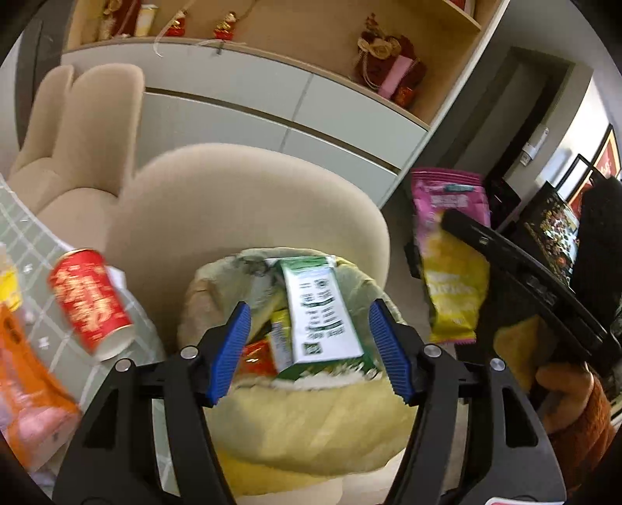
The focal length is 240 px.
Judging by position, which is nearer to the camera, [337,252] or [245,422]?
[245,422]

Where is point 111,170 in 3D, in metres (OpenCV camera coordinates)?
(-0.631, -0.249, 0.540)

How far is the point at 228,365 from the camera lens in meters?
0.078

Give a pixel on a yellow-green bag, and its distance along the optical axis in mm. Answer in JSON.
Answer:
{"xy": [311, 420], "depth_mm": 121}

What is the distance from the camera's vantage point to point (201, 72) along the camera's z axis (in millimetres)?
559

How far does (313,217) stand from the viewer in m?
0.281

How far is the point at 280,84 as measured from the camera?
602 millimetres

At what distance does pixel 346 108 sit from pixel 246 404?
765 millimetres

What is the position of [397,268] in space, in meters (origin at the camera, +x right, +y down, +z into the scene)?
(0.663, 0.155, 1.694)

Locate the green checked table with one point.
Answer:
(23, 218)

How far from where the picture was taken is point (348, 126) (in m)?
0.691

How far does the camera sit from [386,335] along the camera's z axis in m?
0.090

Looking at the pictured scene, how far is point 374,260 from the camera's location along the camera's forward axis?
314mm

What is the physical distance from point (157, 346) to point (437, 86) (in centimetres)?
101.7

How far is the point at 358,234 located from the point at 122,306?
0.276 m

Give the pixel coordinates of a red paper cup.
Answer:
(91, 303)

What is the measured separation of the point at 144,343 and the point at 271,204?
20.3cm

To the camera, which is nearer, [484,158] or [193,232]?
[193,232]

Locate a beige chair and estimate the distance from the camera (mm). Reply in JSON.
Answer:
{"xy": [241, 202], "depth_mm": 247}

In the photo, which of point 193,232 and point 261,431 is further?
point 193,232

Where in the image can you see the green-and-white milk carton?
(319, 311)

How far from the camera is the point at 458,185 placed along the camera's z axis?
0.149 m
